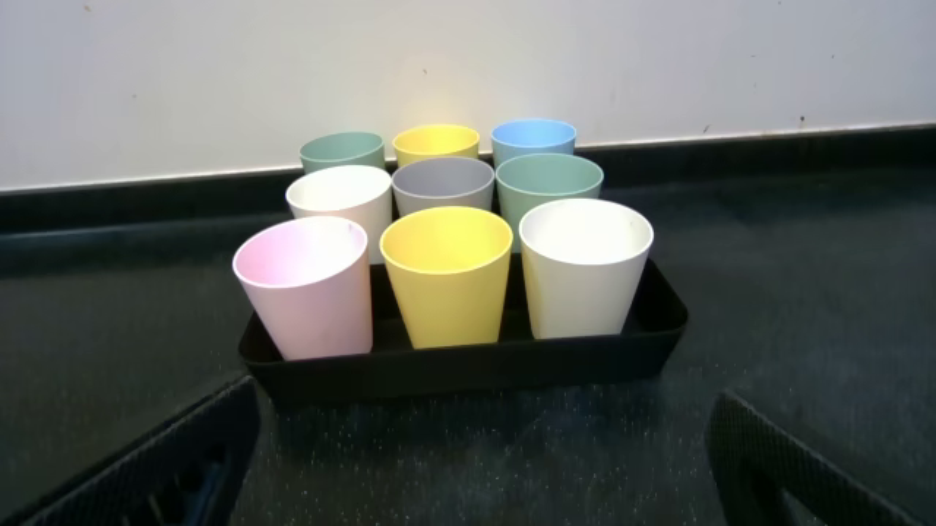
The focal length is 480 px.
For the pink cup to be centred across the width of the image, it must move to the right.
If the robot picked up the pink cup, it would carry it to the tray at (468, 371) by moving it to the right in the frame.
The vertical direction in the picture that takes the tray at (468, 371) to the pink cup is up.
